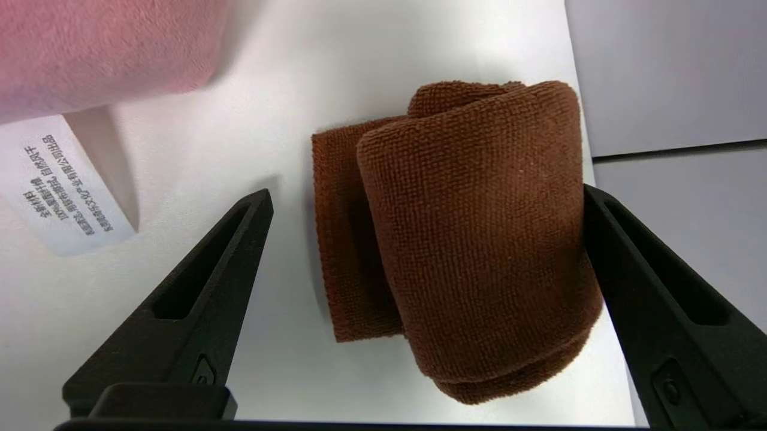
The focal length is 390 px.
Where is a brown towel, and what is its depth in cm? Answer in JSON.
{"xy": [470, 171], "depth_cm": 9.9}
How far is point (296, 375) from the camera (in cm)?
14.5
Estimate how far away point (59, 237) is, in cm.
10.7
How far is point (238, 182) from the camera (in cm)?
13.3
